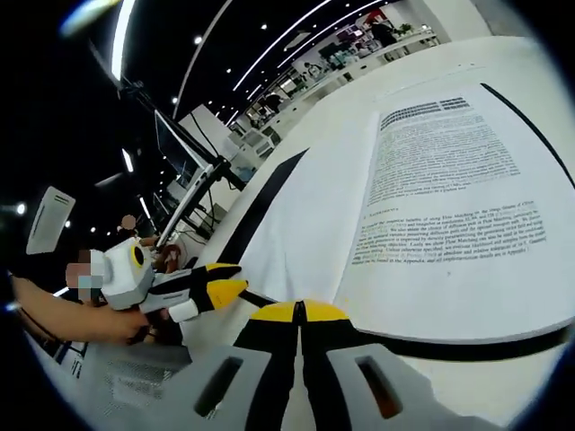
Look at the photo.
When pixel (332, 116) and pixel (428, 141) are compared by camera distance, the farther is pixel (332, 116).
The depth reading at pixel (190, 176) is 58.7 cm.
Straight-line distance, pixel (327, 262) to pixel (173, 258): 172.7 cm.
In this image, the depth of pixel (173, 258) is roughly 142.5 cm.
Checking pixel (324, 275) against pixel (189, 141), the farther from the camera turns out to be pixel (189, 141).
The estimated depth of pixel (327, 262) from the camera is 13.6 cm.
